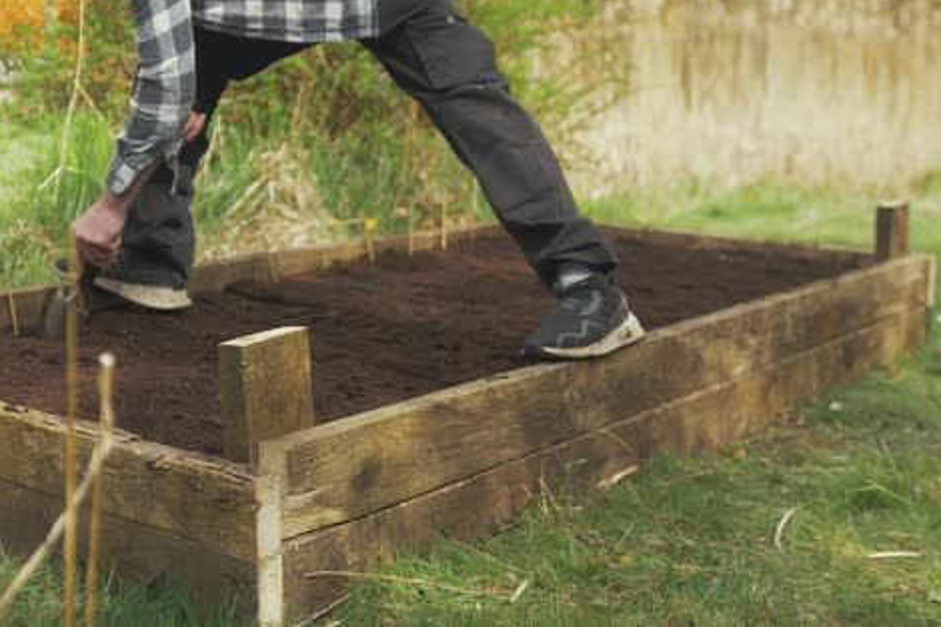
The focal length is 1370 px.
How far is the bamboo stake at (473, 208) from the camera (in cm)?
507.2
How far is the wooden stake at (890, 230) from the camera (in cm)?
454.3
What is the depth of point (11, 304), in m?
3.488
